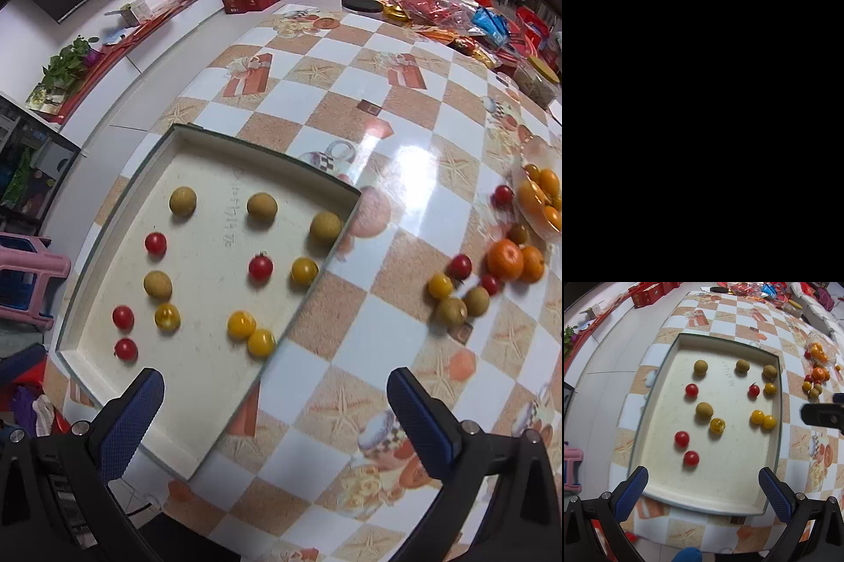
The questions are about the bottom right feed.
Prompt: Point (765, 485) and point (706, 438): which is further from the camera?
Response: point (706, 438)

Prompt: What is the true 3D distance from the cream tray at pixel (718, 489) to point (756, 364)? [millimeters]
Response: 248mm

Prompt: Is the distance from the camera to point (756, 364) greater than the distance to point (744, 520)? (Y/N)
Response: Y

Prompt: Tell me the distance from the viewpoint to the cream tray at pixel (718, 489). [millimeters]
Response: 187mm

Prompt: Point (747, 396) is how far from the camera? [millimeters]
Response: 225mm

